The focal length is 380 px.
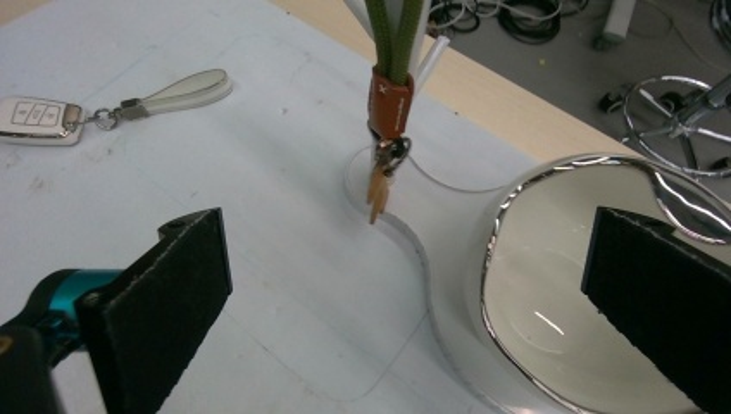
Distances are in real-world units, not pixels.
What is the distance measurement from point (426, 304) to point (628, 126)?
3.260 ft

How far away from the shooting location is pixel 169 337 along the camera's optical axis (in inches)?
2.64

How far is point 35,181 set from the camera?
288 mm

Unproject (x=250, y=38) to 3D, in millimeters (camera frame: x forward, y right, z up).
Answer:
(358, -109, 161)

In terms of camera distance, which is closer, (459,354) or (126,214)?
(459,354)

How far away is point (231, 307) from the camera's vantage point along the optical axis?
0.827 feet

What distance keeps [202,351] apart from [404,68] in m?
0.211

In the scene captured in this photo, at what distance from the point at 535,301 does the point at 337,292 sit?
13.1 centimetres

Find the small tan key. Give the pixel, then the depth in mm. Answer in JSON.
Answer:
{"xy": [376, 190], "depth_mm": 240}

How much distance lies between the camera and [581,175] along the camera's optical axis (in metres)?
0.187

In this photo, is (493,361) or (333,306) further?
(333,306)

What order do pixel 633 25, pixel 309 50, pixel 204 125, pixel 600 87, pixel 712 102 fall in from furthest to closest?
pixel 633 25 > pixel 600 87 > pixel 712 102 > pixel 309 50 > pixel 204 125

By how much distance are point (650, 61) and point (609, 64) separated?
14.4 centimetres

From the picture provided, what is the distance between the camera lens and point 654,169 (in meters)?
0.171

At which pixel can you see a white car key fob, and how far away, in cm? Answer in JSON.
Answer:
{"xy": [33, 119], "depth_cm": 29.3}

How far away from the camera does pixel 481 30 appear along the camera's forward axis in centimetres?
125.8

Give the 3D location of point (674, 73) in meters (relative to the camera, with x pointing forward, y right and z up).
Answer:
(1.193, 0.994, 0.427)

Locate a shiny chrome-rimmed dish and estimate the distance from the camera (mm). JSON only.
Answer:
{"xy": [552, 285], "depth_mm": 246}

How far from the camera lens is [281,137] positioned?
311 mm

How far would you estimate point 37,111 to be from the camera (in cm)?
29.7
